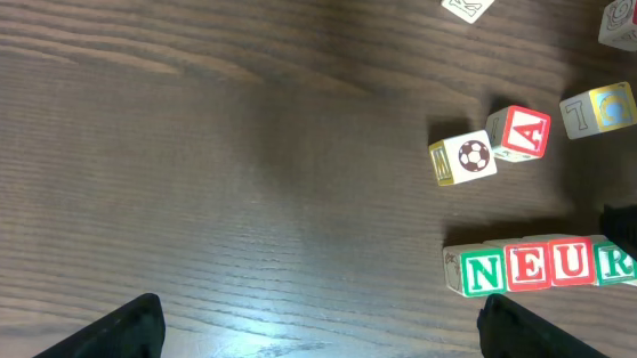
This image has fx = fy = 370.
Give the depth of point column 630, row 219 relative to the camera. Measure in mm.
217
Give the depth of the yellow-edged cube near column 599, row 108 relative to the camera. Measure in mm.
248
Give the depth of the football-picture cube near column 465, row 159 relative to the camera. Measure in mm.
241
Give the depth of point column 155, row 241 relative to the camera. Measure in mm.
256
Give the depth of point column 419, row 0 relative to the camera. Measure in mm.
279
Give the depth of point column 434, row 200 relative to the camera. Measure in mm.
268
